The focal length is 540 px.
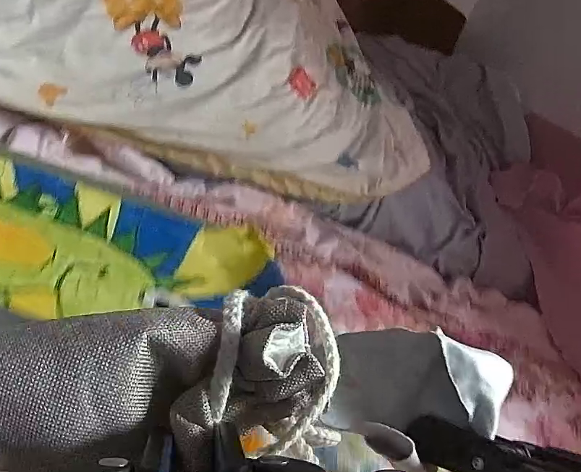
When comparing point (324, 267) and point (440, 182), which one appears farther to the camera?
point (440, 182)

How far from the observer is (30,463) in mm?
125

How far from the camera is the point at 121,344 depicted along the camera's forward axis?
0.135 meters

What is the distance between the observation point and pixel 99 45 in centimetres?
59.5

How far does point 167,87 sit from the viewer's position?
0.645 metres

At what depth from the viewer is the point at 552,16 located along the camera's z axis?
1.344 meters

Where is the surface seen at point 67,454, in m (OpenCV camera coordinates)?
(-0.058, 0.058, 0.127)

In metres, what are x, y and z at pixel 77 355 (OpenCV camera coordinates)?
(-0.056, 0.031, 0.132)

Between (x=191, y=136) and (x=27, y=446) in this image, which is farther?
(x=191, y=136)

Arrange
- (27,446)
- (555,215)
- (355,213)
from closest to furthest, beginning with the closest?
(27,446), (355,213), (555,215)

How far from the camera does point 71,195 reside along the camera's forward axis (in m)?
0.567

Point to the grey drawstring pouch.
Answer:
(56,381)

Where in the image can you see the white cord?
[331,355]

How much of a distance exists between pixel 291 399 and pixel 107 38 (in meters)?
0.580

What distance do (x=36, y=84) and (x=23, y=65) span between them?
0.028 m

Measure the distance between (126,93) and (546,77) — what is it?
119.0cm

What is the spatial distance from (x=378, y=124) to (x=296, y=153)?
0.165m

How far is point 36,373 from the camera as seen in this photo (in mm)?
129

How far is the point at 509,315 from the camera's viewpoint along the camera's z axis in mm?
970
